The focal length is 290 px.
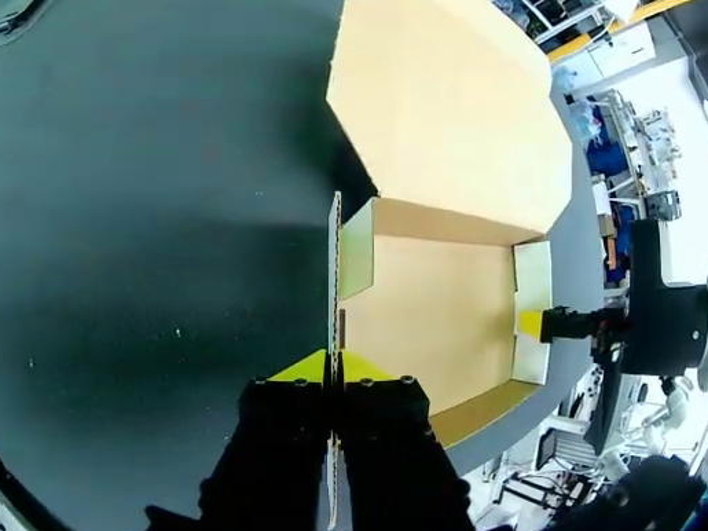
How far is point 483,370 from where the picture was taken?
0.220 meters

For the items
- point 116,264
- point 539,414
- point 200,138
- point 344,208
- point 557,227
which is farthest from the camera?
point 557,227

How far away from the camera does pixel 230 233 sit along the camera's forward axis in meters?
0.138

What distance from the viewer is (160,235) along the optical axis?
0.120 metres

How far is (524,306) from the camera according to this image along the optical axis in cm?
23.7

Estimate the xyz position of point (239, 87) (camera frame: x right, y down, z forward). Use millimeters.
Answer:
(-68, -108, 142)

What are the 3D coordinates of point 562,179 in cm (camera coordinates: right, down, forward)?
(19.6, -7.5, 21.0)

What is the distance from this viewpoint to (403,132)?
0.130m

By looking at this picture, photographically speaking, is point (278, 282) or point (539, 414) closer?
point (278, 282)

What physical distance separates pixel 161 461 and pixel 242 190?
0.163 meters

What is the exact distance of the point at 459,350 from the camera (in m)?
0.206

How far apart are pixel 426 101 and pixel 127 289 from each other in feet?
0.594

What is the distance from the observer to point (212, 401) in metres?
0.127

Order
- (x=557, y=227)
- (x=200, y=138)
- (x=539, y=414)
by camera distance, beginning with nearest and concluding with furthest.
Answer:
(x=200, y=138) < (x=539, y=414) < (x=557, y=227)

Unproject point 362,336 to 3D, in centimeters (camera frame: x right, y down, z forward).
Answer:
(0.5, 4.2, 16.7)

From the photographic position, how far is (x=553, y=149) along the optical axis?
19.6 centimetres

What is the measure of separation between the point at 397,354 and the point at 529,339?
5.75 inches

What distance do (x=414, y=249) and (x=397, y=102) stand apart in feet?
0.316

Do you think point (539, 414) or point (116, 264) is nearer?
point (116, 264)

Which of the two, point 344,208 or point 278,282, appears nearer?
point 278,282

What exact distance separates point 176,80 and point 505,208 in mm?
228

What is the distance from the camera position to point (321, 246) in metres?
0.162

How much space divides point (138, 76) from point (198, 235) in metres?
0.113
